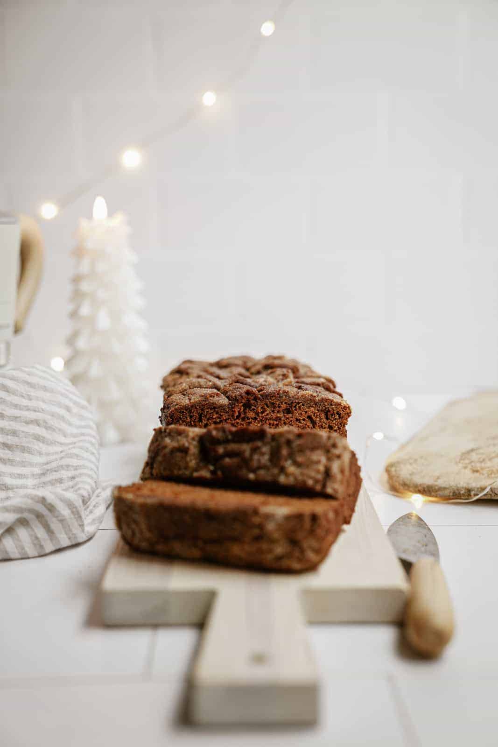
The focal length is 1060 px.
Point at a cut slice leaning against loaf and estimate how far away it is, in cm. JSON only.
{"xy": [227, 525], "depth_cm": 51.3}
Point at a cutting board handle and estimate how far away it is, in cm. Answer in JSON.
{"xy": [255, 657], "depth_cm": 45.7}
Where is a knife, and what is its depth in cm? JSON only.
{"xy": [423, 586], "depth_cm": 50.2}
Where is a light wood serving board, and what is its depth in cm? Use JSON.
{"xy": [257, 618], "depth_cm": 48.4}
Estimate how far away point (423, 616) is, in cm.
48.5
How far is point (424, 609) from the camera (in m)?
0.49
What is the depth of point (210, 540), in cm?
52.1
